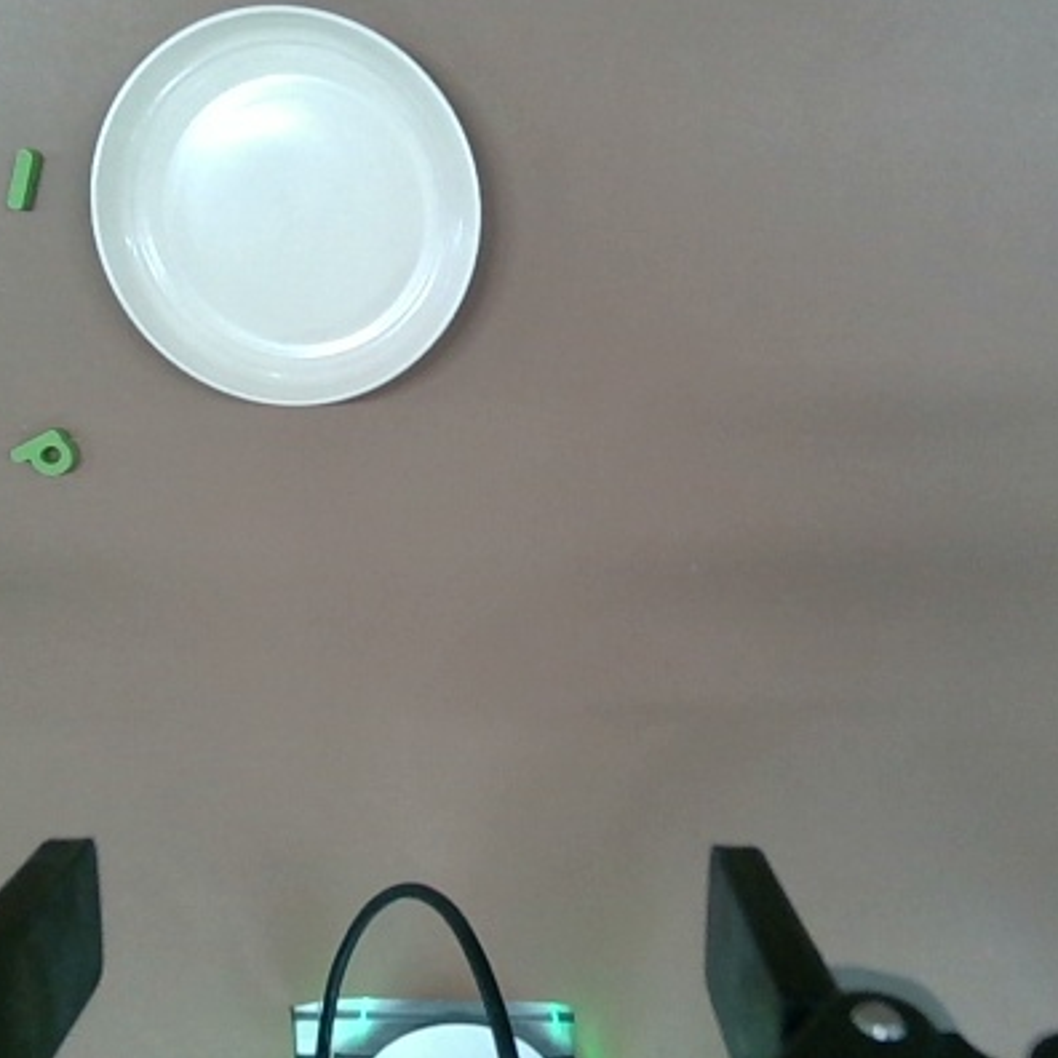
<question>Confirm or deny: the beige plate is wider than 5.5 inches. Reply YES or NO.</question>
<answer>YES</answer>
